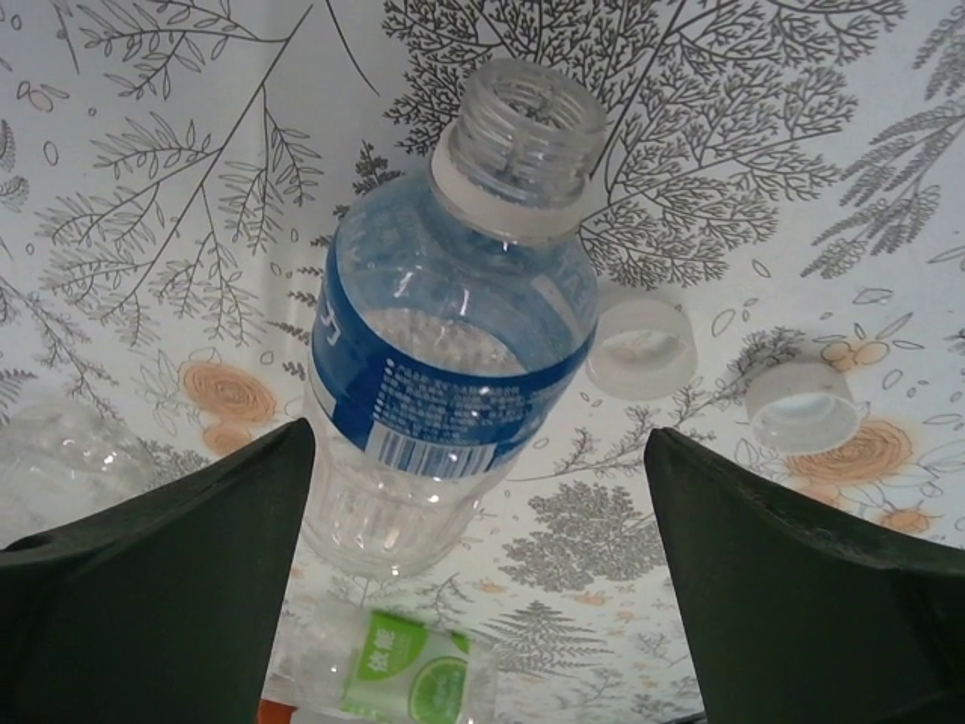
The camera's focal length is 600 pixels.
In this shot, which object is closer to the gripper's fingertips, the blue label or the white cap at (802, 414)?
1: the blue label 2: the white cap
1: the blue label

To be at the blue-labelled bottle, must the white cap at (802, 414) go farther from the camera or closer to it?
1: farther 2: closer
2: closer

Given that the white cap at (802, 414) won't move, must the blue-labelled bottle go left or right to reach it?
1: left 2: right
2: right

